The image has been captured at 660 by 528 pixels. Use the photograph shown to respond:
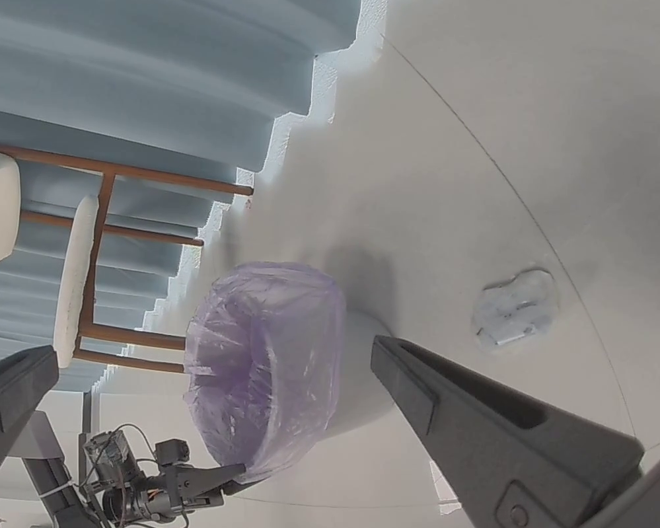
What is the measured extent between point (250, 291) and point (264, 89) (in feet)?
1.39

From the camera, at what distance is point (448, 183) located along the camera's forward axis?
474mm

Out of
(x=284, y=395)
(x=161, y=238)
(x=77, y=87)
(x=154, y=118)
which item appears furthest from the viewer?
(x=161, y=238)

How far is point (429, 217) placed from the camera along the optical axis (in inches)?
19.59

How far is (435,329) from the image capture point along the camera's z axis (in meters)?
0.48

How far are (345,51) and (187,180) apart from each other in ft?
1.53

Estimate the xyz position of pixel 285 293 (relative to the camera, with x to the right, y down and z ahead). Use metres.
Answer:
(-0.048, 0.032, 0.382)

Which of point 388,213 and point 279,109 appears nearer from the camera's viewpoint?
point 388,213

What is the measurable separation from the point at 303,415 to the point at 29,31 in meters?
0.69

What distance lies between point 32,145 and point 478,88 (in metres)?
0.85

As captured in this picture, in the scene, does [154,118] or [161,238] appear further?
[161,238]

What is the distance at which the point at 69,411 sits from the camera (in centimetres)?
267.6

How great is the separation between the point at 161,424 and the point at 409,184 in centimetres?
144.3

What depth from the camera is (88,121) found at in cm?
52.2

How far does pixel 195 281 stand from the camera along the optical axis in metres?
1.10

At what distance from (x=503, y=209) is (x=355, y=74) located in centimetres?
38.4

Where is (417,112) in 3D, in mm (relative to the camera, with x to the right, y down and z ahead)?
(145, -225, 510)

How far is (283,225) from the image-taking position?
774mm

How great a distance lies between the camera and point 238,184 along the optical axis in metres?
0.87

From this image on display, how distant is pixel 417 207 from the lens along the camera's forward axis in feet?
1.68

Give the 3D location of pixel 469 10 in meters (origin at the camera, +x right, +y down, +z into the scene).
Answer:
(0.231, -0.346, 0.423)

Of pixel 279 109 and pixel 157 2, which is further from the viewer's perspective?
pixel 279 109

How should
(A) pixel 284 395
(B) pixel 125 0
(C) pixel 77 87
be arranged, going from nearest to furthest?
(A) pixel 284 395 < (B) pixel 125 0 < (C) pixel 77 87
